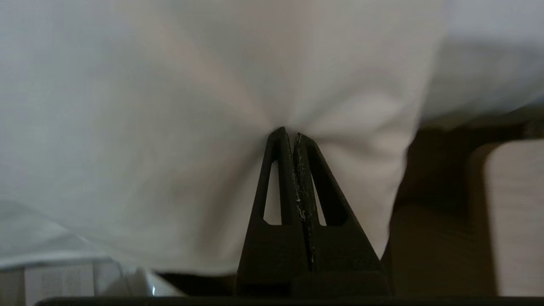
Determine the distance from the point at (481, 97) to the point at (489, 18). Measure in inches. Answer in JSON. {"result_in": 3.0}
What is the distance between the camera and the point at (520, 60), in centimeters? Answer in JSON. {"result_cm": 15.7}
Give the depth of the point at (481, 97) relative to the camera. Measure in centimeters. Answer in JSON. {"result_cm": 19.6}
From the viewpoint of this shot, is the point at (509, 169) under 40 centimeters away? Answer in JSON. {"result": true}
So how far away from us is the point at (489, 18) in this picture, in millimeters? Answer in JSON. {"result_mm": 137}
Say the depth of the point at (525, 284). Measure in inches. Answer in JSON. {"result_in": 7.1}
